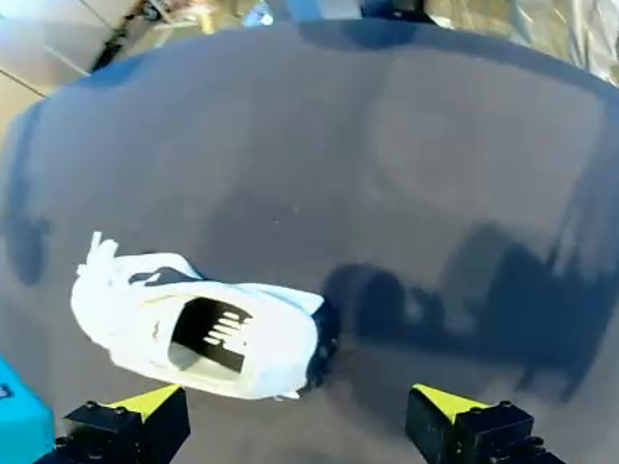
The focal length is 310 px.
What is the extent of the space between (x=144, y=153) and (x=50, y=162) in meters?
0.30

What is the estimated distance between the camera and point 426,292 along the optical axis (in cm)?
24.6

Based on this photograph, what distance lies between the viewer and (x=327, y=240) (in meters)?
0.28

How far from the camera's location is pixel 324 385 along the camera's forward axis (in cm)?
24.4

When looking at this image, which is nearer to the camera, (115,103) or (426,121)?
(426,121)

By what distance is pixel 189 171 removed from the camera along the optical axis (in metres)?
0.33

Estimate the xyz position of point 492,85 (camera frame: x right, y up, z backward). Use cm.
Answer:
(20.3, 17.1, -27.7)

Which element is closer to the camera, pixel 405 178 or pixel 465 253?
pixel 465 253

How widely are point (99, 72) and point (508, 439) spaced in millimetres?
741

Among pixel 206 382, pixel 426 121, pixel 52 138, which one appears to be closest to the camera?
pixel 206 382

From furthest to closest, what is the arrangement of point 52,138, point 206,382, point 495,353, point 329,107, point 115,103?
point 52,138
point 115,103
point 329,107
point 495,353
point 206,382

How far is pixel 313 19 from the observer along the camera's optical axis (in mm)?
353

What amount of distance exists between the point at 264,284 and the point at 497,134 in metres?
0.28

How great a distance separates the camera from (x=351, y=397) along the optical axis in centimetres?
23.7

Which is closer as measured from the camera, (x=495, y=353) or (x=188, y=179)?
(x=495, y=353)

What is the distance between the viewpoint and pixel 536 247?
0.23m

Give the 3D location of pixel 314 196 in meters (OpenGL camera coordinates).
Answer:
(0.005, 0.034, -0.289)

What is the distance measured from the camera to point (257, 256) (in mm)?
288

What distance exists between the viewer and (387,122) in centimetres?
29.2

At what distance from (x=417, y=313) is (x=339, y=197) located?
0.406 feet

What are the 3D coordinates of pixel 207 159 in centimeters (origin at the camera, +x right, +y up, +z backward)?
(-11.3, 8.4, -33.0)

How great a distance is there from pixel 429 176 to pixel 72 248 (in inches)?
18.63

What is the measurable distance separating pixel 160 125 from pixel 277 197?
213 millimetres
